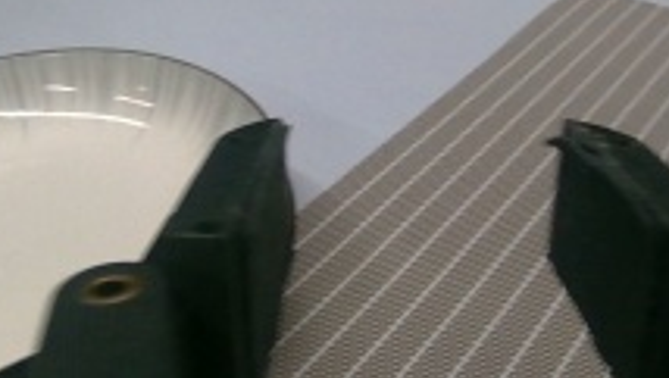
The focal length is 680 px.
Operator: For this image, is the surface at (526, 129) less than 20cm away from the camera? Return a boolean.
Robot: False
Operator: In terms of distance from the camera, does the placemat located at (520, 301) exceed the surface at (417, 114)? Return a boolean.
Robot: False
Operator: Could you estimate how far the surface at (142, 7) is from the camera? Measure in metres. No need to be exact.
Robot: 0.41m.
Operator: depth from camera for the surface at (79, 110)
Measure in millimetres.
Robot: 284mm.
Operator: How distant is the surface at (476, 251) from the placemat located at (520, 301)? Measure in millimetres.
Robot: 27mm.
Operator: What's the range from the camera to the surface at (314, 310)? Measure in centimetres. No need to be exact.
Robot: 23cm.
